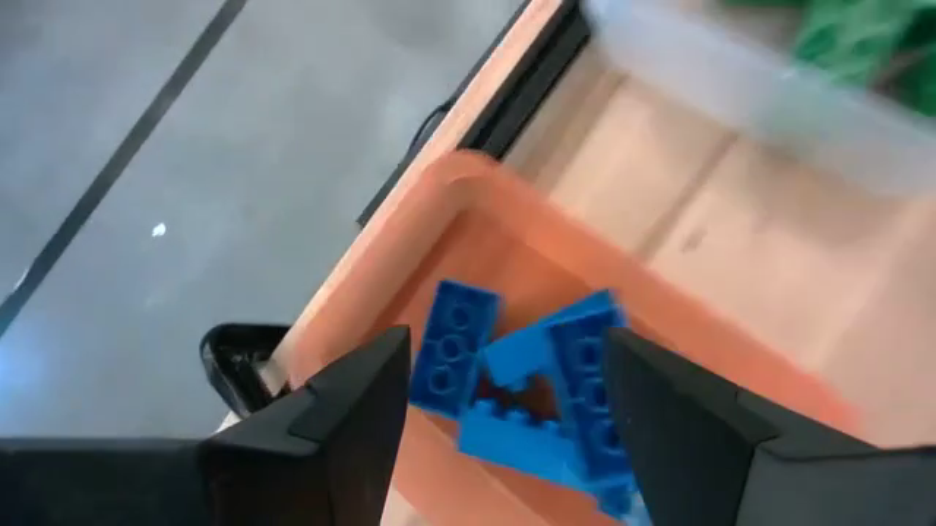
If an outpainting tool extended the scene outward past the blue block at pixel [462, 314], away from the green block at pixel [853, 29], which border would grow, right or left?
left
If this photo were flipped top to bottom, would the green block at pixel [853, 29] appear to the right or left of the blue block at pixel [462, 314]?
right
